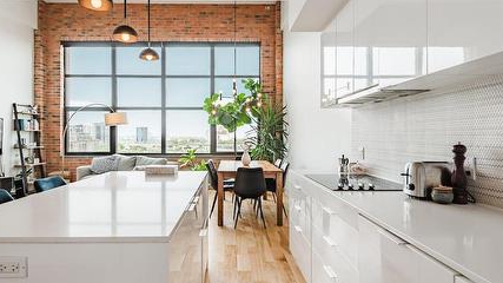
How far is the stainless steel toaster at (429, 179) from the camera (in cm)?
200.2
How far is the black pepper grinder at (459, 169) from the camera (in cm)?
190.2
